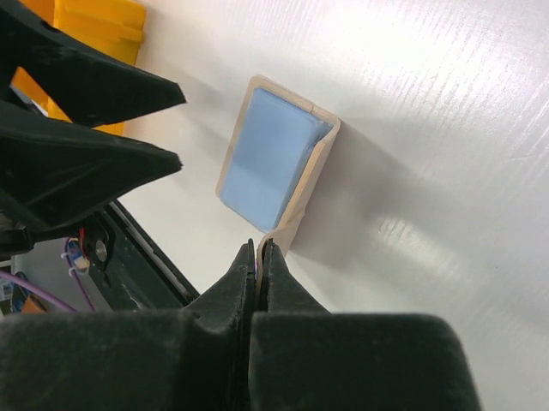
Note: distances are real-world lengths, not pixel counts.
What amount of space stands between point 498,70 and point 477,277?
0.104 metres

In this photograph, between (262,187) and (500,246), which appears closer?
(500,246)

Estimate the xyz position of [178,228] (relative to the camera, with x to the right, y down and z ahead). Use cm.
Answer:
(-10.0, 2.1, 34.3)

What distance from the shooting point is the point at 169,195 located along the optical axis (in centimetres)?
34.5

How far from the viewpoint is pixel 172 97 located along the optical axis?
0.740 ft

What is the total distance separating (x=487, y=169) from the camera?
0.166 m

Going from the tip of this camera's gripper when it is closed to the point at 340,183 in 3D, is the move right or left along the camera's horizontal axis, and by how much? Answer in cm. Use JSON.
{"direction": "right", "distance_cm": 4.7}

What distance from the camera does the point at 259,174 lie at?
0.255 metres

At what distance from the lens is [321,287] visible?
0.241 meters

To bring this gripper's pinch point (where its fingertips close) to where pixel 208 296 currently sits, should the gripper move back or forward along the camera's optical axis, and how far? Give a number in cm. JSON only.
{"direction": "back", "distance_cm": 5.9}

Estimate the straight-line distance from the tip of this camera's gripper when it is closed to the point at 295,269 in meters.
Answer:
0.109

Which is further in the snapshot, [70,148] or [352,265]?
[352,265]

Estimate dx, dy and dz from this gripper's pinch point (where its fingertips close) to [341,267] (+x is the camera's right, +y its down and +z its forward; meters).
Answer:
(0.050, 0.021, 0.079)

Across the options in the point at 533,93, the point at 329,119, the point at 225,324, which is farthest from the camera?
the point at 329,119

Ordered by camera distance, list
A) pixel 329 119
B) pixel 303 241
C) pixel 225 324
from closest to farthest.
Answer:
pixel 225 324 → pixel 329 119 → pixel 303 241

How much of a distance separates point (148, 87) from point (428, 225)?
0.191 m

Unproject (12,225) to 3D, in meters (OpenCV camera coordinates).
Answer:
(-0.317, 0.022, 0.398)

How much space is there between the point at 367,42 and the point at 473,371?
0.642 ft

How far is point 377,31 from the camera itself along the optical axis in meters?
0.191

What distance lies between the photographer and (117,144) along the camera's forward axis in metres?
0.172

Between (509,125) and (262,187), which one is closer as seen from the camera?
(509,125)

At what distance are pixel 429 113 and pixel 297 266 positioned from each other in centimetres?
13.6

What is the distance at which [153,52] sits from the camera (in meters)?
0.327

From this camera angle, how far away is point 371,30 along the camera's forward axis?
0.633 feet

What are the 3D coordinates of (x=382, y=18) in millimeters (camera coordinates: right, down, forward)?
(59, -107, 188)

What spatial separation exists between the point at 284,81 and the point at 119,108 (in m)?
0.113

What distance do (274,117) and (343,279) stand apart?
0.123 metres
